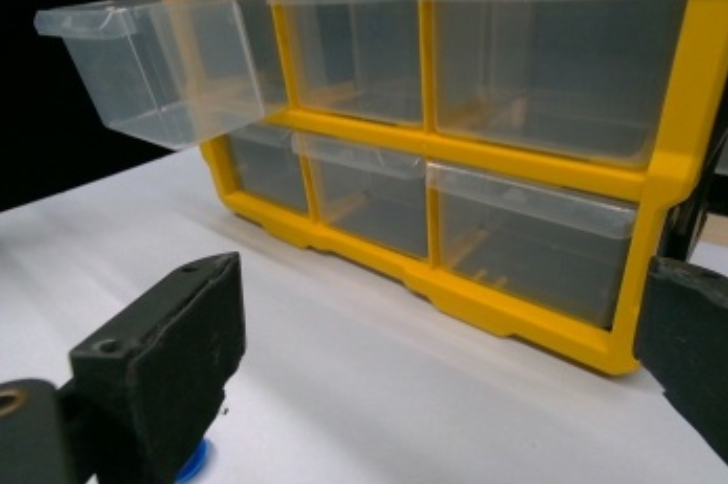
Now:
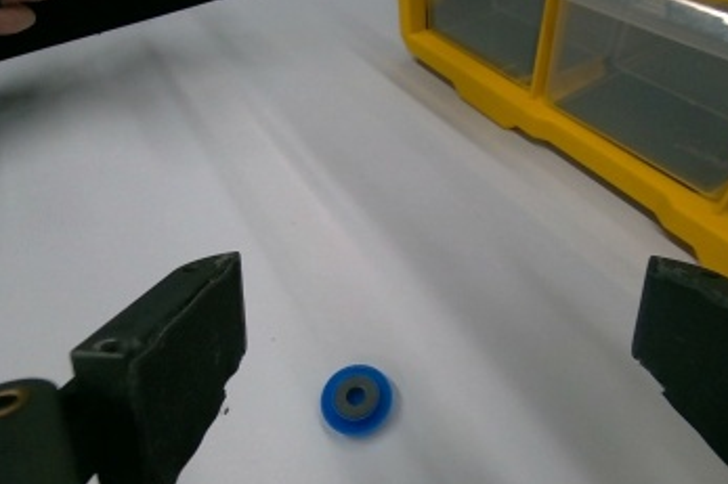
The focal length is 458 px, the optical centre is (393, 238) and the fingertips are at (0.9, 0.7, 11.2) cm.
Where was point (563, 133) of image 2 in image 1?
[337, 241]
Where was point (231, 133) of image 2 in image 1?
[61, 286]
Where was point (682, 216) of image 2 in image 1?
[414, 277]
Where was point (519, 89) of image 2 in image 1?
[303, 218]
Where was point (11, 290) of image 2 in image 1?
out of view
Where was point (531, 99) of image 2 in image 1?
[313, 224]
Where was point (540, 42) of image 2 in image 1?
[305, 185]
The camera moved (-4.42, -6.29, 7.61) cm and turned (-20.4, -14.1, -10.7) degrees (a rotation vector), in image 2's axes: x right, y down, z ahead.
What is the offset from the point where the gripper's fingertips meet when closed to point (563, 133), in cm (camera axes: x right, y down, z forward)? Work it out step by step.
Same point in image 1: (337, 241)
Lens distortion: small
Corrected for the turn = (337, 241) rotated by (20.4, 14.1, 10.7) degrees = (468, 71)
Disparity in x = 468 - 563 = -95 px
Pixels from centre = 468 - 393 = 75 px
Depth = (focal length * move right - pixels from centre * move ahead) / disparity = (458 * (-4.42) - 75 * 7.61) / (-95) = (-2024.36 - 570.75) / (-95) = -2595.11 / (-95) = 27.3 cm
Right of the camera = (x - centre x) * depth / focal length = (563 - 393) * 27.3 / 458 = 10.1 cm
Down from the camera = (y - centre y) * depth / focal length = (133 - 238) * 27.3 / 458 = -6.3 cm
From the fingertips = (right, down, depth) - fingertips = (10.1, -6.3, 27.3) - (0.9, 0.7, 11.2) = (9.2, -7.0, 16.1) cm
Between the fingers? no
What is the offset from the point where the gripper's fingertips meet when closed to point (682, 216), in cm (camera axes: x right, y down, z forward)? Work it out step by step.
Same point in image 1: (414, 277)
Lens distortion: small
Corrected for the turn = (414, 277) rotated by (20.4, 14.1, 10.7) degrees = (542, 124)
Disparity in x = 542 - 682 = -140 px
Pixels from centre = 542 - 393 = 149 px
Depth = (focal length * move right - pixels from centre * move ahead) / disparity = (458 * (-4.42) - 149 * 7.61) / (-140) = (-2024.36 - 1133.89) / (-140) = -3158.25 / (-140) = 22.6 cm
Right of the camera = (x - centre x) * depth / focal length = (682 - 393) * 22.6 / 458 = 14.3 cm
Down from the camera = (y - centre y) * depth / focal length = (216 - 238) * 22.6 / 458 = -1.1 cm
From the fingertips = (right, down, depth) - fingertips = (14.3, -1.1, 22.6) - (0.9, 0.7, 11.2) = (13.4, -1.8, 11.4) cm
Between the fingers? no
